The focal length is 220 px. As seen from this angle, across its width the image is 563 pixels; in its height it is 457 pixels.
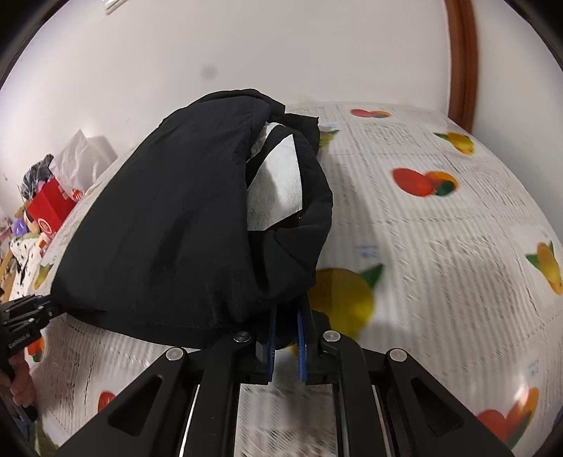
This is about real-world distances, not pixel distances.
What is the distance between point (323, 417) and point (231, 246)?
100 millimetres

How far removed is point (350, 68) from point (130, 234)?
50.8 centimetres

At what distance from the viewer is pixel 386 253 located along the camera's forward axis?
0.480ft

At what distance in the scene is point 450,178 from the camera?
0.630 feet

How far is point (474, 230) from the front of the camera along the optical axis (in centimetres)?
14.2

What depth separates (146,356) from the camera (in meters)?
0.112

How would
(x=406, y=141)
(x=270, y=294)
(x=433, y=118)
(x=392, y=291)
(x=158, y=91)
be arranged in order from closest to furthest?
(x=270, y=294) < (x=392, y=291) < (x=406, y=141) < (x=433, y=118) < (x=158, y=91)

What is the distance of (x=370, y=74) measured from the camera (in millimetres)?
362

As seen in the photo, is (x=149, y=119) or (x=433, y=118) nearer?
(x=433, y=118)

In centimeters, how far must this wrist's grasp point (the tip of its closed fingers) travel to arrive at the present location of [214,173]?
9.8

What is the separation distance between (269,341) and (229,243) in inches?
1.89

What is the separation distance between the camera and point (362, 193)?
0.638ft

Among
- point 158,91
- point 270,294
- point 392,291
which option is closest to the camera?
point 270,294

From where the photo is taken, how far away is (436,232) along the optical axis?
0.150 meters

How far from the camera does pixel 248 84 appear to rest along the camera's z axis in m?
0.402

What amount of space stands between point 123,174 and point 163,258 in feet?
0.614

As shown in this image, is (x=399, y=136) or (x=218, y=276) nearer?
(x=218, y=276)

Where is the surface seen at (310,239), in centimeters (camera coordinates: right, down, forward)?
(1.2, 0.0, 11.0)

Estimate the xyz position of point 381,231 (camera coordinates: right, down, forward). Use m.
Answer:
(0.074, -0.005, 0.161)

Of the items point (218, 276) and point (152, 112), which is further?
point (152, 112)

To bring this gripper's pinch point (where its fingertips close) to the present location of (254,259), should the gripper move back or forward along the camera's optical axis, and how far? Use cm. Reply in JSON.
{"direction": "back", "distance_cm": 3.0}

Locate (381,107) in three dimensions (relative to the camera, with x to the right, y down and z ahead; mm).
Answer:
(201, -282, 373)

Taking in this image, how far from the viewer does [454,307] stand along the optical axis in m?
0.107

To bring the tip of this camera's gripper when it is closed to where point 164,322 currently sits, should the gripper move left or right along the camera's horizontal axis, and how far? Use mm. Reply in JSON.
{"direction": "left", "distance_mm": 64}

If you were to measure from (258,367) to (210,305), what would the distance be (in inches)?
1.44

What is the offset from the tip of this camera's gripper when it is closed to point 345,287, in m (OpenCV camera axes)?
(0.037, -0.004, 0.007)
